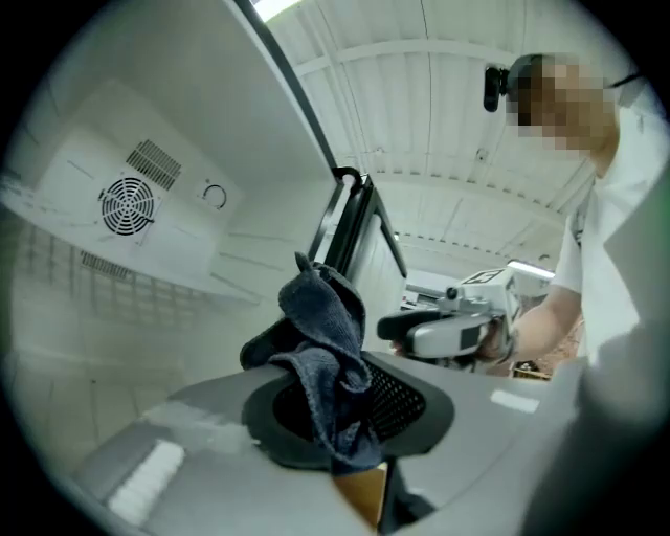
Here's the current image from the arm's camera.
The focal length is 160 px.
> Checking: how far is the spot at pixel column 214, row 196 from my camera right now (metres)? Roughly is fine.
0.23 metres.
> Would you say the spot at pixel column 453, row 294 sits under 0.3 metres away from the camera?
Yes.
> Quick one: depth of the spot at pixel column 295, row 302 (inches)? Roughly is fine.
4 inches.
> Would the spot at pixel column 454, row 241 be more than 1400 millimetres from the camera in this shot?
Yes.
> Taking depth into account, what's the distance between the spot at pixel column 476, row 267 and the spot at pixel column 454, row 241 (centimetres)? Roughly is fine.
76 centimetres.
